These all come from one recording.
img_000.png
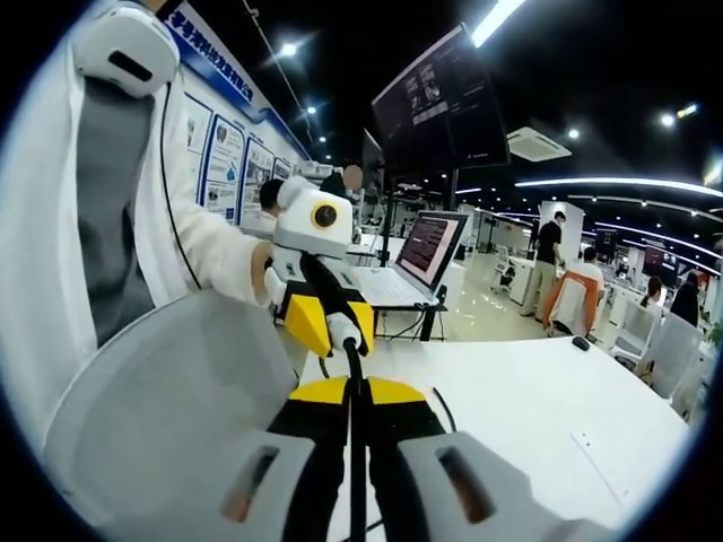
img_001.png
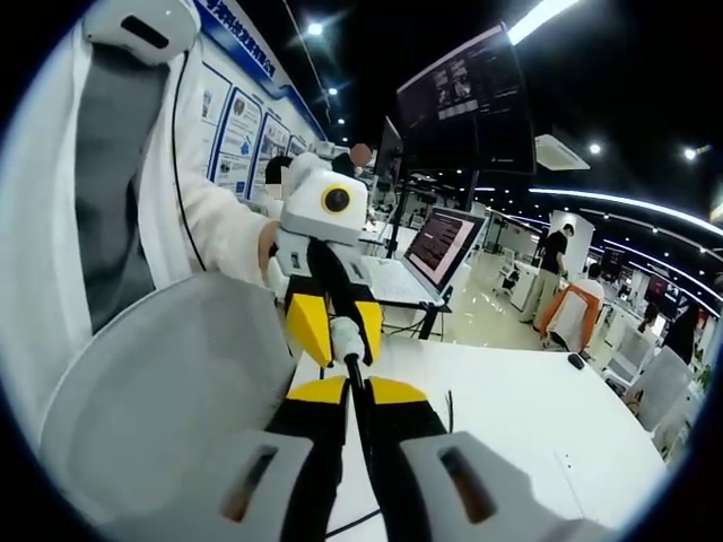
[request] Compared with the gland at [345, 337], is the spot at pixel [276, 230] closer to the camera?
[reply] no
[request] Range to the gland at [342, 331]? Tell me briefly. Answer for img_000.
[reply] 5.9 in from the camera.
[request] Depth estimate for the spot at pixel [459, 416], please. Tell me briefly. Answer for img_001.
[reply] Roughly 15.6 in.
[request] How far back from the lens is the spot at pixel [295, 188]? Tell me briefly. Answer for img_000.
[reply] The depth is 9.1 in.
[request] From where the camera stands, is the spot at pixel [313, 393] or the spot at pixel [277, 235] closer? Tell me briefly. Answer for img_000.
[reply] The spot at pixel [313, 393], it seems.
